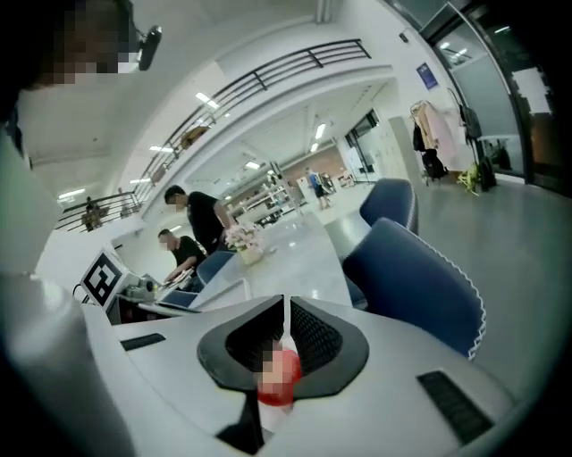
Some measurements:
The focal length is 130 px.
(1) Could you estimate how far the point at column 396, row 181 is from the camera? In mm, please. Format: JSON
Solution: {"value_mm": 440}
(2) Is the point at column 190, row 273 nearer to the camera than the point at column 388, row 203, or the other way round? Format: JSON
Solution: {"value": "point at column 388, row 203"}
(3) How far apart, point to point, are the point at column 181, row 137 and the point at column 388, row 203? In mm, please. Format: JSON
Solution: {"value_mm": 4190}
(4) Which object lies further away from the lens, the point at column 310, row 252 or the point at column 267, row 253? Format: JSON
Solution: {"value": "point at column 267, row 253"}
